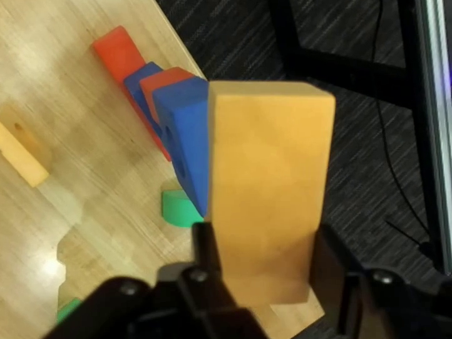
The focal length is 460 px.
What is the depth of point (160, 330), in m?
0.116
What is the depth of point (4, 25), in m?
0.473
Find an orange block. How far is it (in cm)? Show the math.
Location: (118, 52)
Endpoints: (104, 66), (135, 45)
Span in pixels = sqrt((135 - 104)**2 + (66 - 45)**2) = 37 px
Real span ~ 3.8 cm
Depth = focal length * real span / span in pixels = 460 * 3.8 / 37 = 47.2 cm
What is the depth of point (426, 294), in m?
0.128
